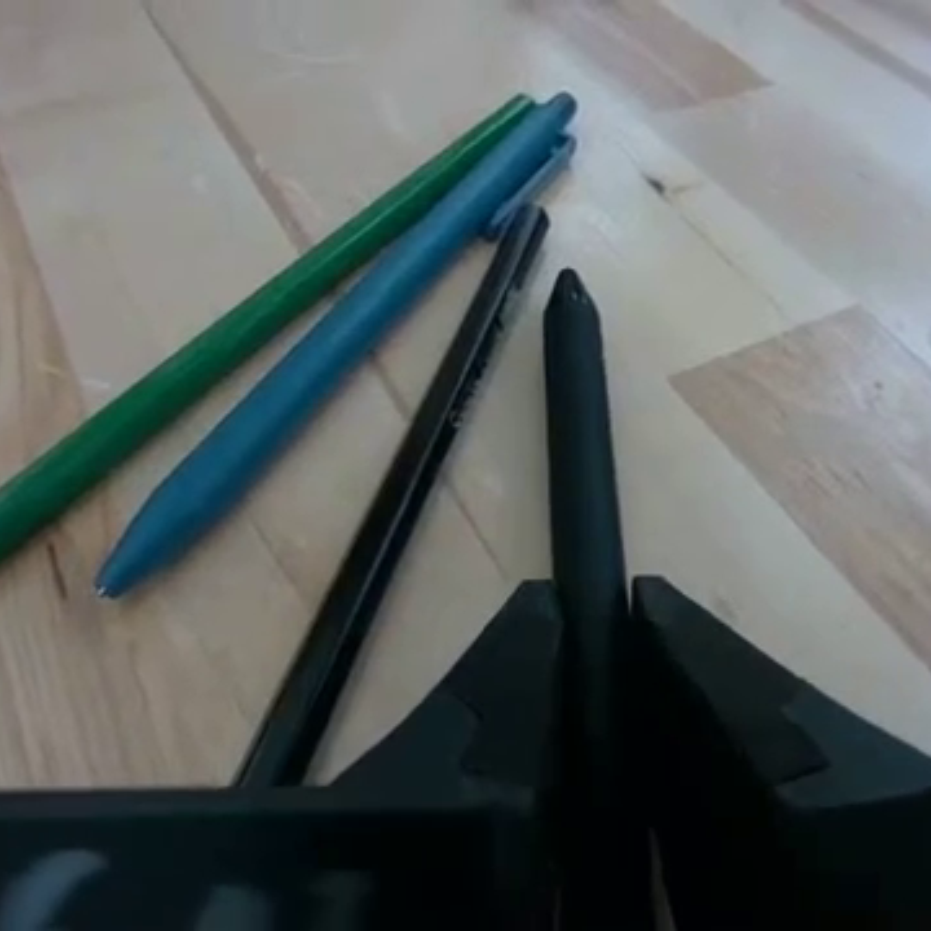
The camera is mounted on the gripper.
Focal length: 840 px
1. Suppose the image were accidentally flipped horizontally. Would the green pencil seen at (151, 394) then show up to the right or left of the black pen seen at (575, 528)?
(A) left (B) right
B
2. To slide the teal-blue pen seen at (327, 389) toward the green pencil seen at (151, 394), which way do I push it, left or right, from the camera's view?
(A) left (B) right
A
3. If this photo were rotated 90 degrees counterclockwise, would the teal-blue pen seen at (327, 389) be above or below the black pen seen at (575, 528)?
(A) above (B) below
B
